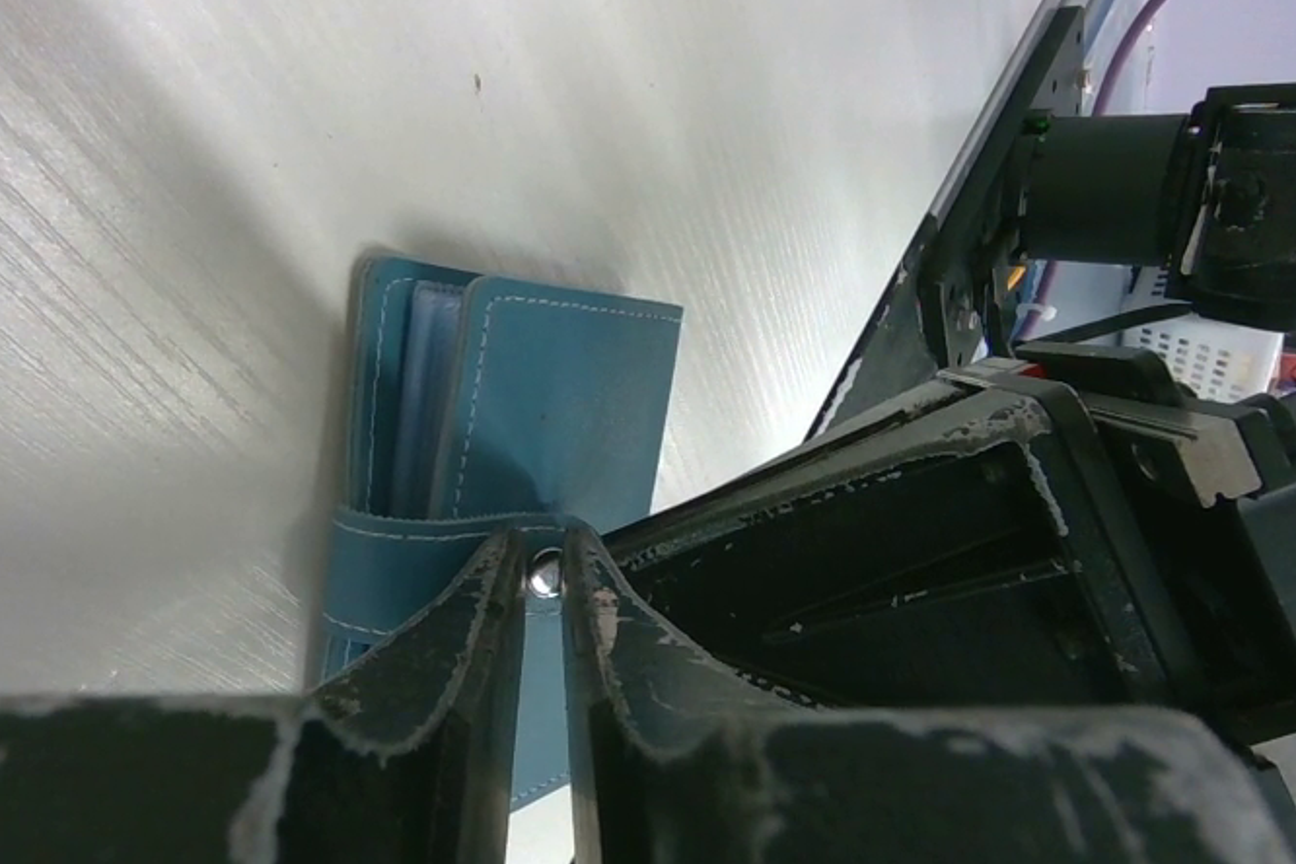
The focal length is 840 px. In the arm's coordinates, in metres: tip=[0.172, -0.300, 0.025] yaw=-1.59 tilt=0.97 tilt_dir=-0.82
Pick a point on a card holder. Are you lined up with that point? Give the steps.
Card holder: at (506, 368)
Where the gripper would land if lowered vertically: (451, 508)
Error right in the picture ≈ -0.002 m
Error up in the picture ≈ 0.030 m
Picture right, in the arm's axes = (cos(yaw), sin(yaw)) = (cos(-1.59), sin(-1.59)) = (-0.019, -1.000)
Picture up, in the arm's axes = (-sin(yaw), cos(yaw)) = (1.000, -0.019)
Move = error right × picture right + error up × picture up = -0.002 × (-0.019, -1.000) + 0.030 × (1.000, -0.019) = (0.030, 0.001) m
Target = tip + move = (0.172, -0.300) + (0.030, 0.001) = (0.202, -0.299) m
Distance to move = √(0.030² + 0.001²) = 0.030 m
Lined up (within 0.02 m)? 0.030 ≥ 0.02, so no
